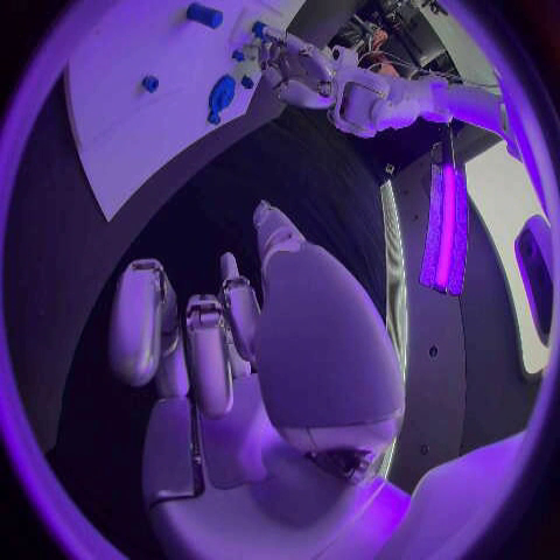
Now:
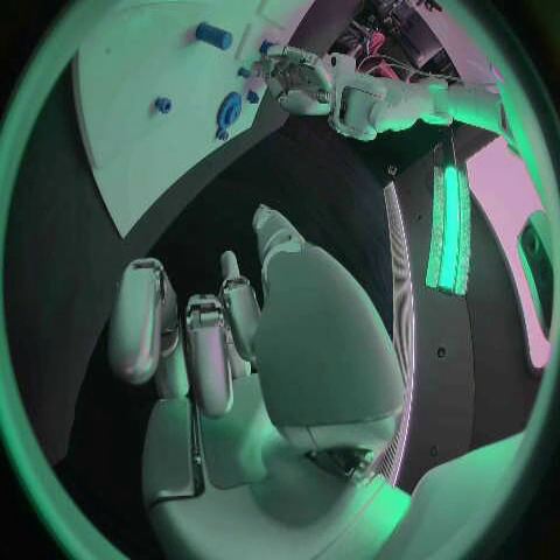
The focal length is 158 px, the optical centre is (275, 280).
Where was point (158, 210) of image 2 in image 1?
[146, 194]
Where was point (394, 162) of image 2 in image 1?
[392, 161]
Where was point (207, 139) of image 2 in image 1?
[198, 122]
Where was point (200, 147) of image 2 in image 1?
[190, 130]
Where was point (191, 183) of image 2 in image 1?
[182, 168]
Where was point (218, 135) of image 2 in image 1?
[210, 119]
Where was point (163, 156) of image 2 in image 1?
[151, 137]
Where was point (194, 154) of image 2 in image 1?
[184, 137]
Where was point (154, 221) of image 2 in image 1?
[142, 205]
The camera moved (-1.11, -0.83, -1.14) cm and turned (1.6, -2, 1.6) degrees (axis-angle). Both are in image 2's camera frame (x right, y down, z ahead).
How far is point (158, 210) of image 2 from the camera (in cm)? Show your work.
In image 1: (146, 194)
Lens distortion: too large to triangulate
Estimated depth ≈ 23.7 cm
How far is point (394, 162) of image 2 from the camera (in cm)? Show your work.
In image 1: (392, 161)
Lens distortion: too large to triangulate
Estimated depth ≈ 193.6 cm
